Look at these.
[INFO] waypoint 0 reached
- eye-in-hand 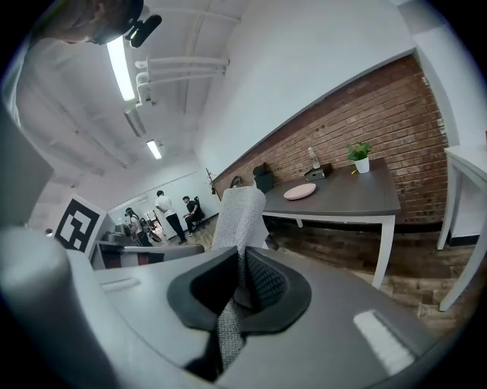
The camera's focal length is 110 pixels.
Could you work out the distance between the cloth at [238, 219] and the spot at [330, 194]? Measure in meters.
0.70 metres
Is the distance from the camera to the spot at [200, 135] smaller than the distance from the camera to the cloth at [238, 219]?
nope
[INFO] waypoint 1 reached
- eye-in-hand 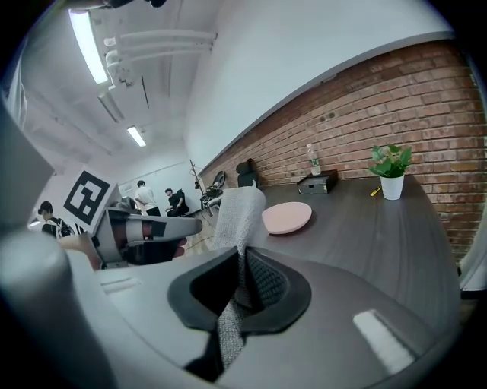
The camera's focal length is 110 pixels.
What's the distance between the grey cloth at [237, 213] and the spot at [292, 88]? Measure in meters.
0.90 metres
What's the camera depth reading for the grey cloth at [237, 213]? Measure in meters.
0.12 metres
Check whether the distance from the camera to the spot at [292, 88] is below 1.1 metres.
yep
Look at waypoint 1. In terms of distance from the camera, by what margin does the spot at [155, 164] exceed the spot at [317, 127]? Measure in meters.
2.92 metres
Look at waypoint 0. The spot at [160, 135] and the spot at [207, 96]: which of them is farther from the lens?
the spot at [160, 135]
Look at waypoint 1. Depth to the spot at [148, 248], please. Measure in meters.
0.12 metres
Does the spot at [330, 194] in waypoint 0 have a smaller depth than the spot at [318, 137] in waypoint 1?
yep
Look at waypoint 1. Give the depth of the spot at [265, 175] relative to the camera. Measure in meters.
1.34 metres
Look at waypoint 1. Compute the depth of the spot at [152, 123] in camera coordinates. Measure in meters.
2.48 metres
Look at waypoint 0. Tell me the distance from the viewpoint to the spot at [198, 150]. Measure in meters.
4.23 metres
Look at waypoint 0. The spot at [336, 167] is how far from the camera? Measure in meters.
0.96 metres
